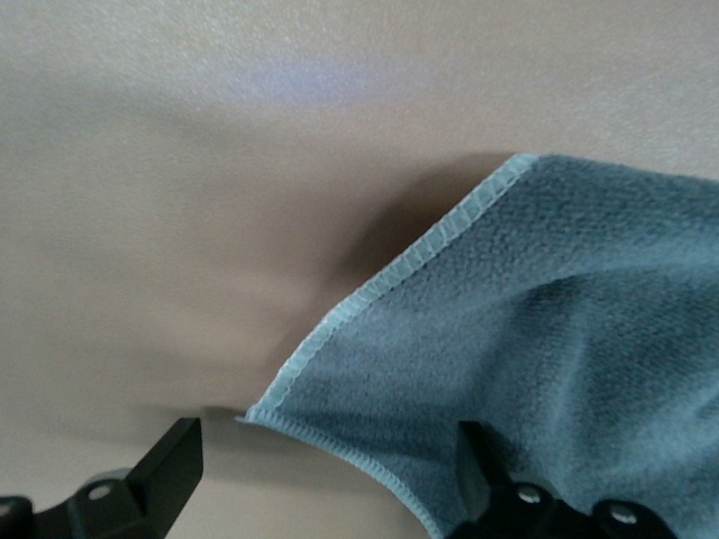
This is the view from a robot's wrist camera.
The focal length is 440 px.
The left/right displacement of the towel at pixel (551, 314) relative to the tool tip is 0.067 m right.
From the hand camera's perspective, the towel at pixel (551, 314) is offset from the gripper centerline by 0.050 m up.
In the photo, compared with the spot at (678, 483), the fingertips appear higher.
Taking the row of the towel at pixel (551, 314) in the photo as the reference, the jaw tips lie below it.
